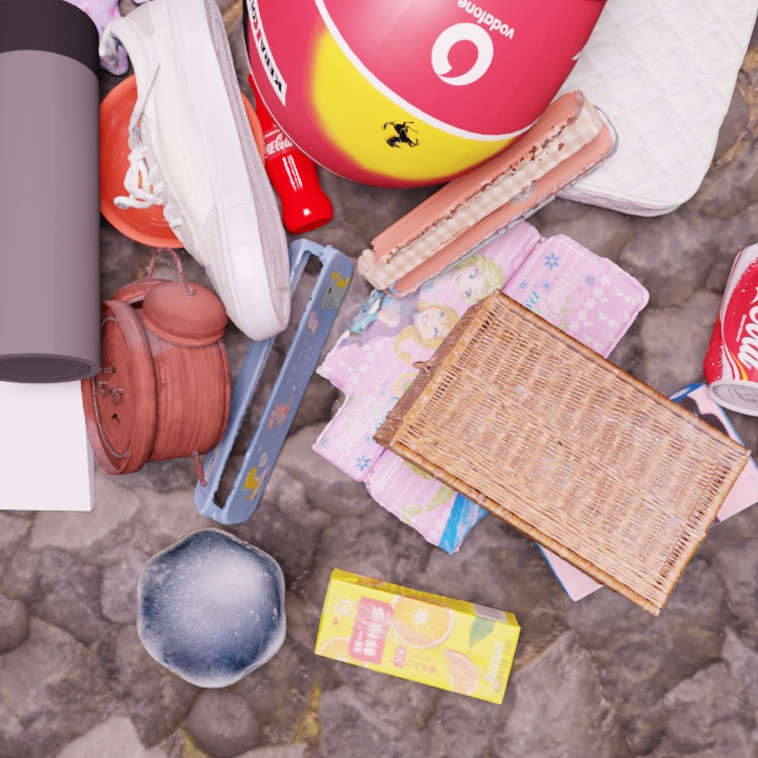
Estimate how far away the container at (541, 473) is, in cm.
60.5
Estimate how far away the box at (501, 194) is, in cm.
64.0
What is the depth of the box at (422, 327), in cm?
68.3
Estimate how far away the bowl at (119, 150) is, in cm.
69.8
